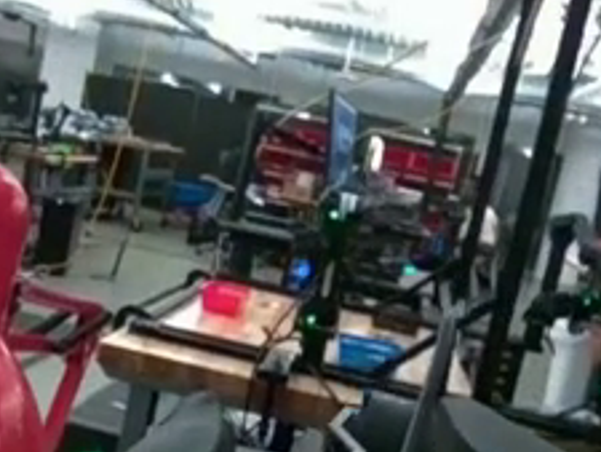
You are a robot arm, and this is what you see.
**what's the real distance the spot at 468,6 to the spot at 551,434
Answer in m. Format: JSON**
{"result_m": 4.26}

**Need depth of the spot at 268,260 from the camera. Answer in m. Format: JSON**
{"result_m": 3.09}

**Please report the distance between the lens and the spot at 468,6. Answer in m. Format: JSON**
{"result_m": 5.62}

**Who is nearer to the camera, the spot at 372,295 or the spot at 257,442? Format: JSON**
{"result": "spot at 257,442"}

**What is the true 3D distance from the spot at 279,239 to the spot at 268,260? Answer in m. Format: JSON**
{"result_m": 0.09}

**Which would the camera see as farther away: the spot at 164,108 or the spot at 279,239? Format: JSON**
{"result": "spot at 164,108"}

**What's the camera depth reading for the spot at 551,434? Answer in m. Format: JSON**
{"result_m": 1.79}

**What is the direct line distance between the spot at 257,442 and the spot at 372,295? Answer in m. Format: JSON**
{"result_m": 1.08}

